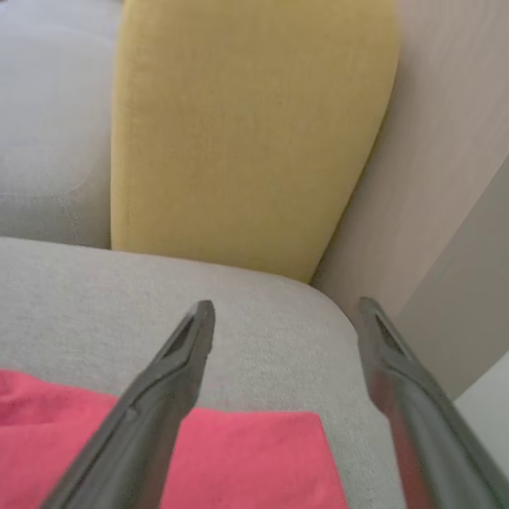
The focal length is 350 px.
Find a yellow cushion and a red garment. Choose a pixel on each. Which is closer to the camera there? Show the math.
Yellow cushion: at (255, 76), depth ≈ 33.9 cm
Red garment: at (252, 458), depth ≈ 19.6 cm
Compare the depths: 19.6 < 33.9
Closer to the camera: red garment
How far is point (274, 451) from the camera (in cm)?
20.4
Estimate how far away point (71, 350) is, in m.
0.239
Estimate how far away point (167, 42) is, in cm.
31.5
